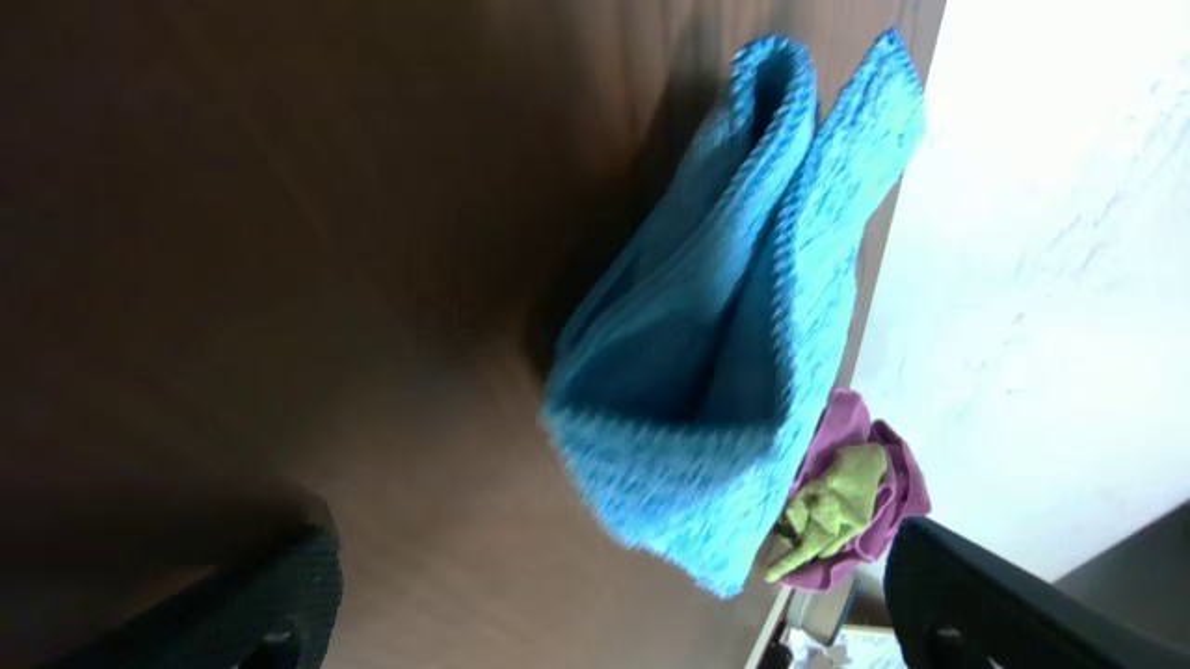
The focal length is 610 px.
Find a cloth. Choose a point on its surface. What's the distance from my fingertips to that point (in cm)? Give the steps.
Where the fingertips would meet: pixel (594, 549), depth ≈ 9.5 cm
Cloth: pixel (700, 344), depth ≈ 12.2 cm
Forward = object depth − fingertip depth = 12.2 − 9.5 = 2.7 cm
Right of the fingertips ≈ 2.1 cm
Down from the fingertips ≈ -3.2 cm
Total distance = √(forward² + right² + down²) = √(2.7² + 2.1² + (-3.2)²) = 4.7 cm
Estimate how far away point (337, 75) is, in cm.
7.3
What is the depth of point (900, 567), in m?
0.082
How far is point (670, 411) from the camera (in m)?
0.121
